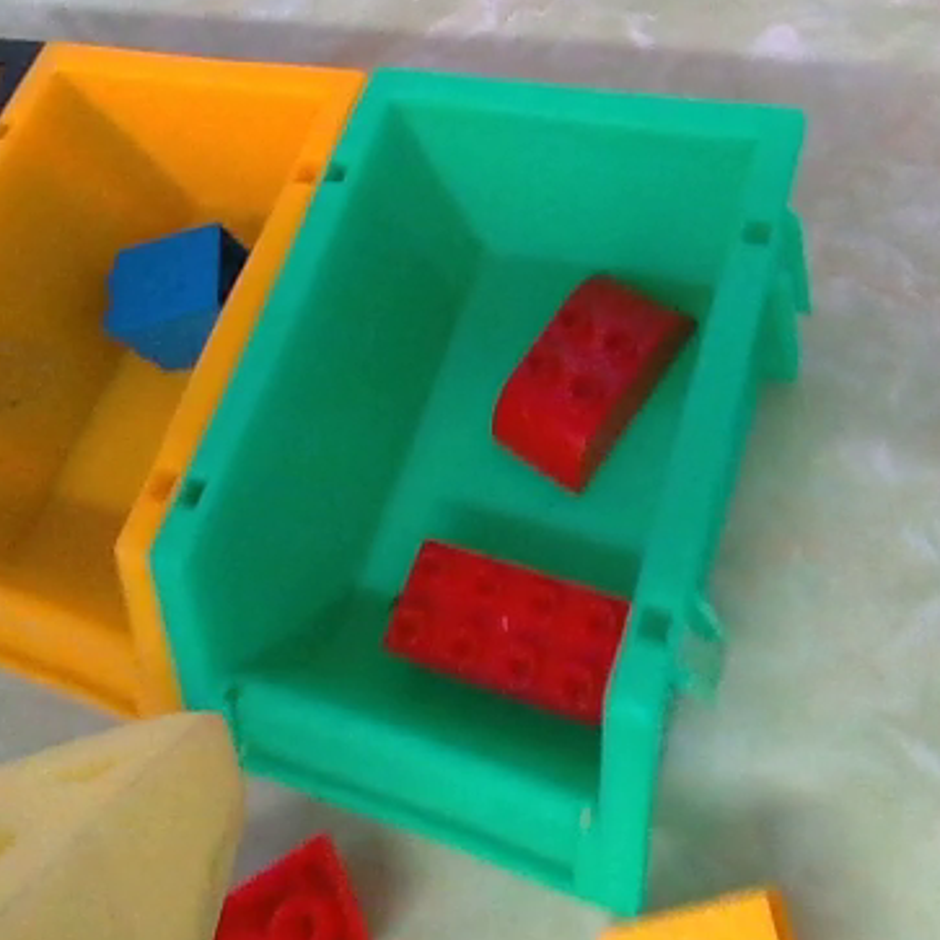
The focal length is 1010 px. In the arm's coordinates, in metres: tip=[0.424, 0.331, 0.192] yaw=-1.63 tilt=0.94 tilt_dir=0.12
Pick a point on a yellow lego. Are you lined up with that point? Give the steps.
Yellow lego: at (736, 933)
Where the gripper would land if it went straight down: (800, 830)
Gap right in the image ≈ -0.013 m
Gap up in the image ≈ -0.021 m
Image right, in the arm's axes = (cos(yaw), sin(yaw)) = (cos(-1.63), sin(-1.63)) = (-0.059, -0.998)
Image up, in the arm's axes = (-sin(yaw), cos(yaw)) = (0.998, -0.059)
Move = gap right · image right + gap up · image up = -0.013 · (-0.059, -0.998) + (-0.021) · (0.998, -0.059) = (-0.020, 0.014) m
Goal = tip + move = (0.424, 0.331) + (-0.020, 0.014) = (0.404, 0.345) m
Length of the move = √((-0.020)² + 0.014²) = 0.024 m
Lined up (within 0.02 m)? 0.024 ≥ 0.02, so no
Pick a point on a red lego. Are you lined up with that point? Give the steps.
Red lego: at (609, 340)
Where the gripper would land if it went straight down: (800, 830)
Gap right in the image ≈ -0.038 m
Gap up in the image ≈ 0.127 m
Image right, in the arm's axes = (cos(yaw), sin(yaw)) = (cos(-1.63), sin(-1.63)) = (-0.059, -0.998)
Image up, in the arm's axes = (-sin(yaw), cos(yaw)) = (0.998, -0.059)
Move = gap right · image right + gap up · image up = -0.038 · (-0.059, -0.998) + 0.127 · (0.998, -0.059) = (0.129, 0.030) m
Goal = tip + move = (0.424, 0.331) + (0.129, 0.030) = (0.553, 0.361) m
Length of the move = √(0.129² + 0.030²) = 0.132 m
Lined up (within 0.02 m)? 0.132 ≥ 0.02, so no
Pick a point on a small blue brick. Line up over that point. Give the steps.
Small blue brick: at (172, 280)
Where the gripper would land if it went straight down: (800, 830)
Gap right in the image ≈ -0.177 m
Gap up in the image ≈ 0.162 m
Image right, in the arm's axes = (cos(yaw), sin(yaw)) = (cos(-1.63), sin(-1.63)) = (-0.059, -0.998)
Image up, in the arm's axes = (-sin(yaw), cos(yaw)) = (0.998, -0.059)
Move = gap right · image right + gap up · image up = -0.177 · (-0.059, -0.998) + 0.162 · (0.998, -0.059) = (0.172, 0.167) m
Goal = tip + move = (0.424, 0.331) + (0.172, 0.167) = (0.596, 0.498) m
Length of the move = √(0.172² + 0.167²) = 0.240 m
Already lined up (within 0.02 m)? 0.240 ≥ 0.02, so no
